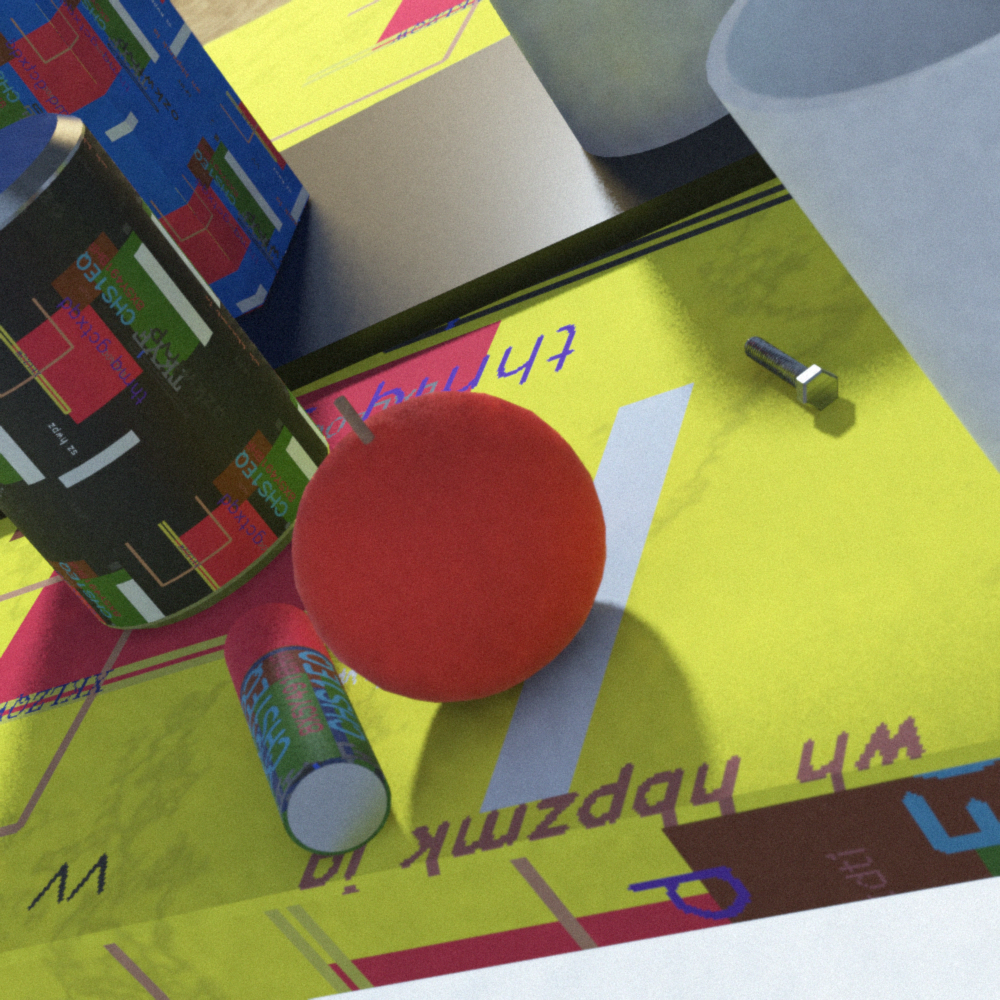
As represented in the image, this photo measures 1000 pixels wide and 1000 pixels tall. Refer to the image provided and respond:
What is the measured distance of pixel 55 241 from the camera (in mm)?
461

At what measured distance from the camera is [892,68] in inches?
12.14

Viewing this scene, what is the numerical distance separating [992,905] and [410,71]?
974 millimetres

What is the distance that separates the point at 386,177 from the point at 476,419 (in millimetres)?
276

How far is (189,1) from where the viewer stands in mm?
2960

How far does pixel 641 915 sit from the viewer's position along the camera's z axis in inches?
14.48

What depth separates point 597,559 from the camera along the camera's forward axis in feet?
1.277

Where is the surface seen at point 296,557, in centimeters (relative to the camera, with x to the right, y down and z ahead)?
(-3.8, 1.1, 39.1)

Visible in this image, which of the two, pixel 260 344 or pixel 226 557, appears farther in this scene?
pixel 260 344

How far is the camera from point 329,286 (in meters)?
0.600

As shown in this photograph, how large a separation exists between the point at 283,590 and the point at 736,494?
0.127 metres

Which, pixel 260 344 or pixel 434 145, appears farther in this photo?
pixel 434 145

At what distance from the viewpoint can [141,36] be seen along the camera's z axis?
0.611m

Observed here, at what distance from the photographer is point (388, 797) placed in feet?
1.276

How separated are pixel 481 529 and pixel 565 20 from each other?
0.203 meters

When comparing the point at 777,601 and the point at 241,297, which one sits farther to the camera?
the point at 241,297

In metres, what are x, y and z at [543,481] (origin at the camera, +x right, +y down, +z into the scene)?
(0.008, -0.003, 0.379)
